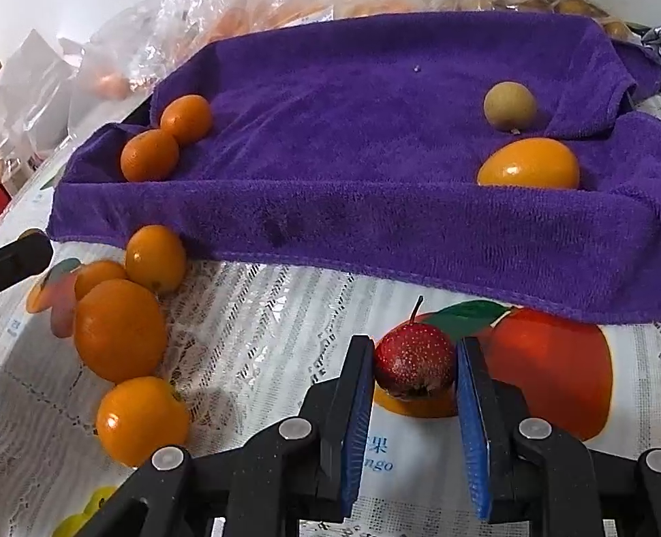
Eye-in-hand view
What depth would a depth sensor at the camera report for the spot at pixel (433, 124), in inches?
About 8.4 inches.

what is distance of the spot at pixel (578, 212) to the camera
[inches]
About 4.5 inches.

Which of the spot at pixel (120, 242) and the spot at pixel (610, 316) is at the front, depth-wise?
The spot at pixel (610, 316).

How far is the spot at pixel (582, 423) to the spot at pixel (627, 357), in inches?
About 1.2 inches.

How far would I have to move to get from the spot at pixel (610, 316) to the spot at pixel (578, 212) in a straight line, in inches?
About 1.6 inches.

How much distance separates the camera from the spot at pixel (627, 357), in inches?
About 4.4 inches.

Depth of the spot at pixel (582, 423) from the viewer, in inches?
About 4.2 inches.

